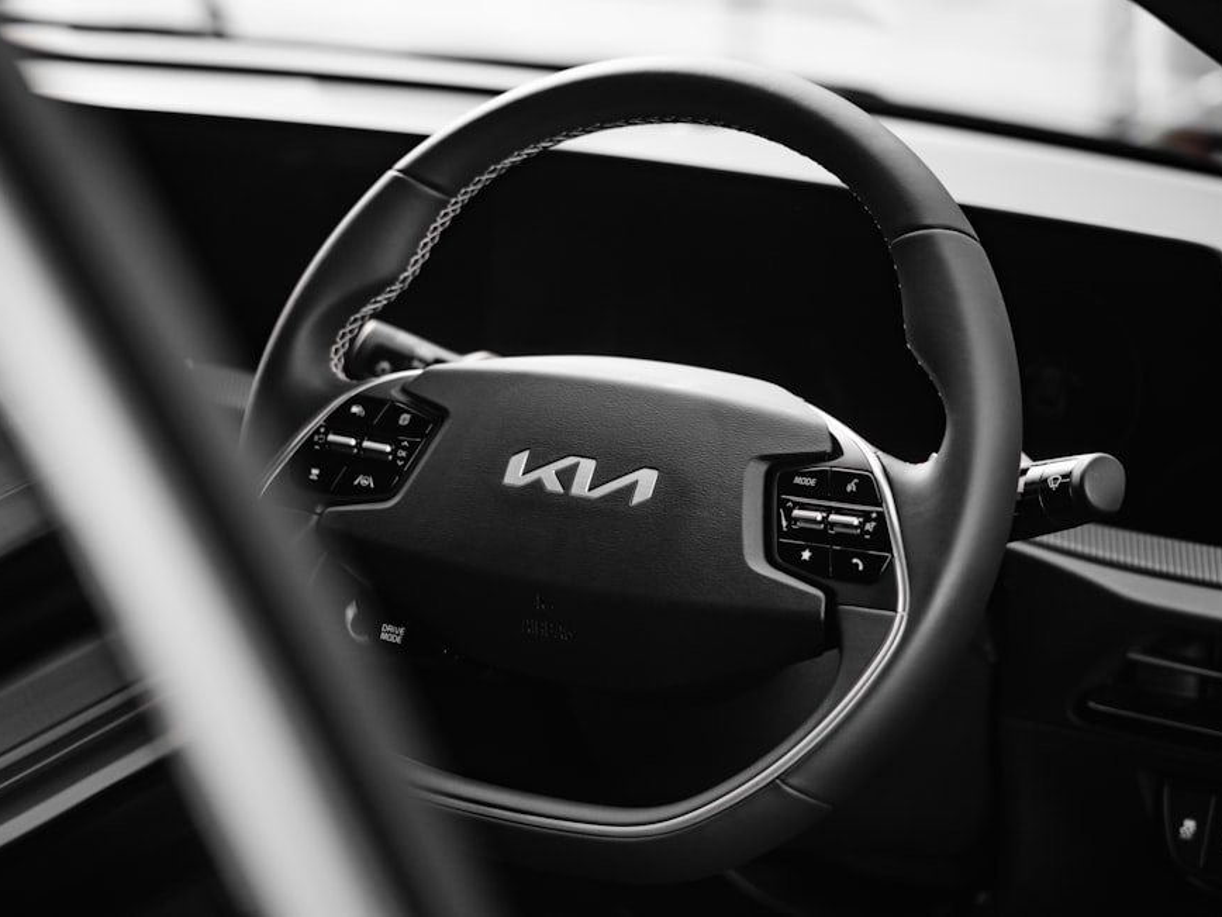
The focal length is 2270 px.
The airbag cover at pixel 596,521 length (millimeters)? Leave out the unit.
226
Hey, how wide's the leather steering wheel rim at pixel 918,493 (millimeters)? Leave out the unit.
334
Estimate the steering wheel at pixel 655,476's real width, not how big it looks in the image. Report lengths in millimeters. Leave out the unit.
359
